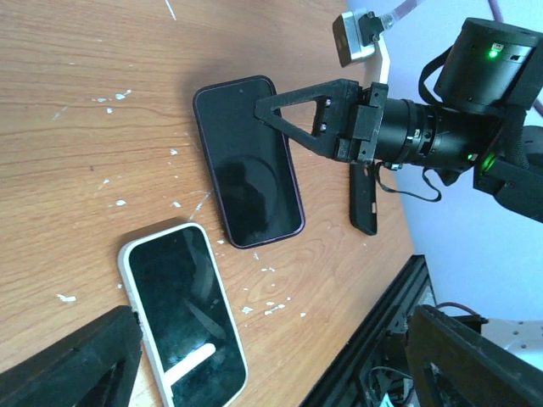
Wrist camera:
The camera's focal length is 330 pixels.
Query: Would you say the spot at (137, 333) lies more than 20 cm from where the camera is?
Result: no
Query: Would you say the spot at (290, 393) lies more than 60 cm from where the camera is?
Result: no
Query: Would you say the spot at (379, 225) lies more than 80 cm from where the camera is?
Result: no
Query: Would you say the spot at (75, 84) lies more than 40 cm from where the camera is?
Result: no
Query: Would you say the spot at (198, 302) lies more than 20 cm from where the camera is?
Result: yes
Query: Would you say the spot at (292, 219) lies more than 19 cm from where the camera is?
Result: yes
